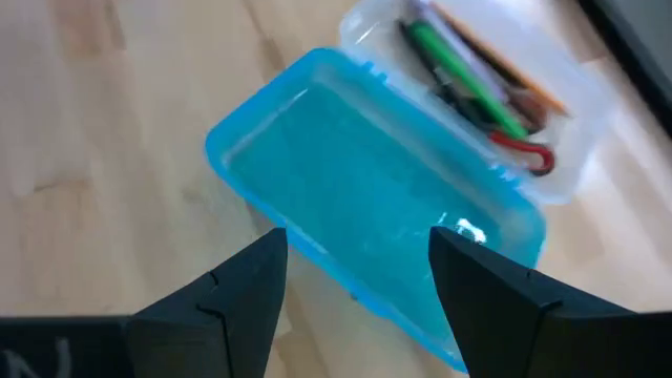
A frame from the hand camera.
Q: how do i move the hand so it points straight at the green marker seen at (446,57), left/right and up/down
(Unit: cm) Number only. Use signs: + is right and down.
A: (8.3, -5.9)
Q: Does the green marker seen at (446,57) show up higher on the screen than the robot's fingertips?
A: yes
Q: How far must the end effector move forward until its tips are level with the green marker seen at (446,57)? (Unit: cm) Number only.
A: 21.5
